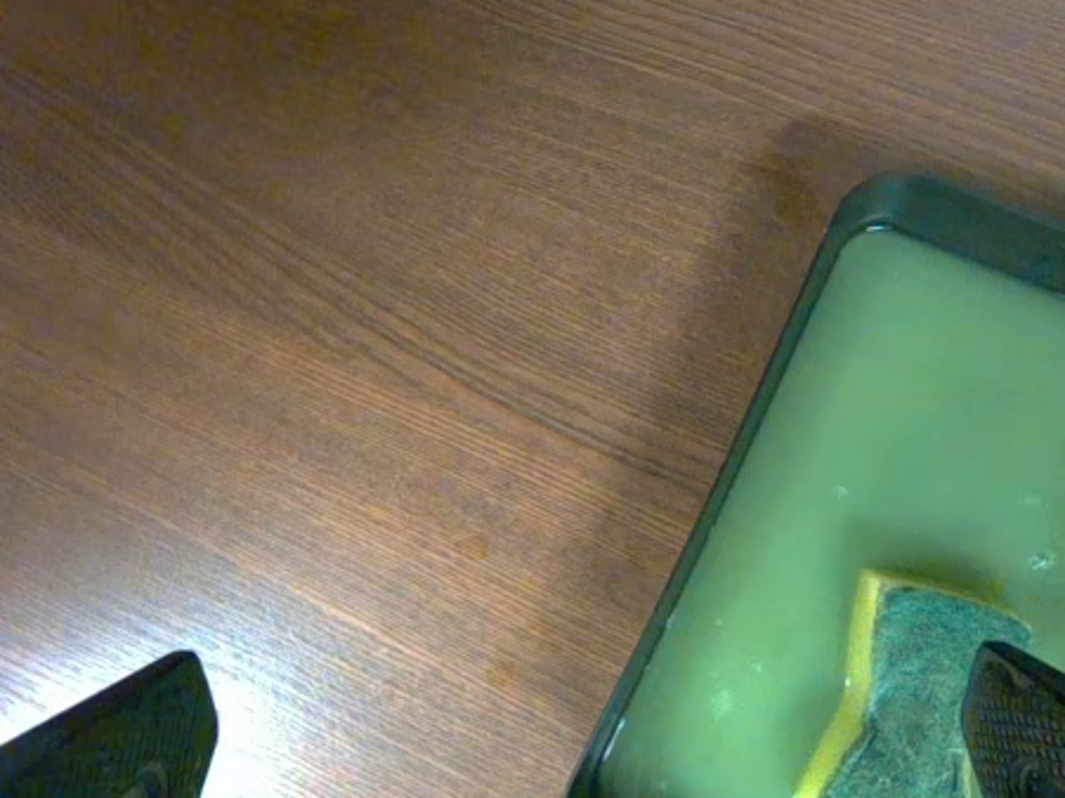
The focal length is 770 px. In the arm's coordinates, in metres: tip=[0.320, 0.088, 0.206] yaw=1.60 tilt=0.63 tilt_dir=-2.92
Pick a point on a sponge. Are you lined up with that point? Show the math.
Sponge: at (884, 792)
Where the gripper would land if lowered straight down: (663, 596)
Gap right in the image ~ 0.074 m
Gap up in the image ~ -0.065 m
Image right, in the arm's axes = (cos(yaw), sin(yaw)) = (cos(1.60), sin(1.60)) = (-0.029, 1.000)
Image up, in the arm's axes = (-sin(yaw), cos(yaw)) = (-1.000, -0.029)
Move = gap right * image right + gap up * image up = 0.074 * (-0.029, 1.000) + (-0.065) * (-1.000, -0.029) = (0.063, 0.076) m
Target = tip + move = (0.320, 0.088) + (0.063, 0.076) = (0.383, 0.164) m
Distance to move = sqrt(0.063**2 + 0.076**2) = 0.099 m
Lined up (within 0.02 m)? 0.099 >= 0.02, so no
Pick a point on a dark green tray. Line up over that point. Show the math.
Dark green tray: at (915, 206)
Where the gripper would land if lowered straight down: (663, 596)
Gap right in the image ~ 0.095 m
Gap up in the image ~ 0.144 m
Image right, in the arm's axes = (cos(yaw), sin(yaw)) = (cos(1.60), sin(1.60)) = (-0.029, 1.000)
Image up, in the arm's axes = (-sin(yaw), cos(yaw)) = (-1.000, -0.029)
Move = gap right * image right + gap up * image up = 0.095 * (-0.029, 1.000) + 0.144 * (-1.000, -0.029) = (-0.147, 0.091) m
Target = tip + move = (0.320, 0.088) + (-0.147, 0.091) = (0.173, 0.179) m
Distance to move = sqrt((-0.147)**2 + 0.091**2) = 0.173 m
Already lined up (within 0.02 m)? 0.173 >= 0.02, so no
